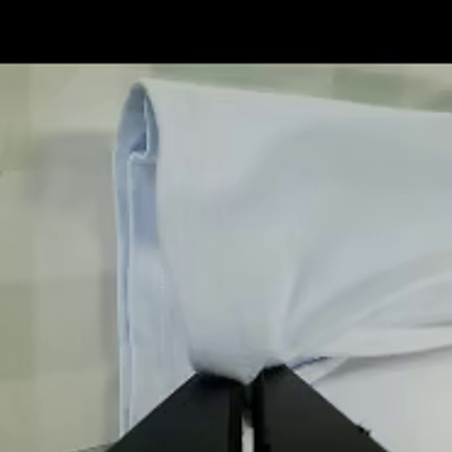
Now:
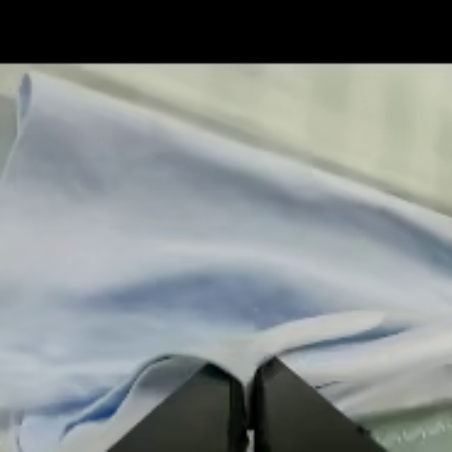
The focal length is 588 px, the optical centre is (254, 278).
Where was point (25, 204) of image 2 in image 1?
[111, 189]
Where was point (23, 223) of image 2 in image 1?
[110, 211]
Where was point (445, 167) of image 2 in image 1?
out of view
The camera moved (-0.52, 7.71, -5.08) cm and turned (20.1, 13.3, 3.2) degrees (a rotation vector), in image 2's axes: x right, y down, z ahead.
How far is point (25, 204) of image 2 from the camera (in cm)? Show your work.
Same point in image 1: (111, 189)
Lens distortion: small
Without the rotation = (111, 189) rotated by (-20.1, -13.3, -3.2) degrees = (-48, 413)
Shift in y = 413 - 204 = 209 px
Pixels from centre = 413 - 278 = 135 px
Depth = (focal length · move down - pixels from centre · move ahead) / shift = (588 · 7.71 - 135 · (-5.08)) / 209 = (4533.48 - (-685.8)) / 209 = 5219.28 / 209 = 25.0 cm
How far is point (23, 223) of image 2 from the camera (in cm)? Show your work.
Same point in image 1: (110, 211)
Lens distortion: small
Without the rotation = (110, 211) rotated by (-20.1, -13.3, -3.2) degrees = (-52, 438)
Shift in y = 438 - 223 = 215 px
Pixels from centre = 438 - 278 = 160 px
Depth = (focal length · move down - pixels from centre · move ahead) / shift = (588 · 7.71 - 160 · (-5.08)) / 215 = (4533.48 - (-812.8)) / 215 = 5346.28 / 215 = 24.9 cm
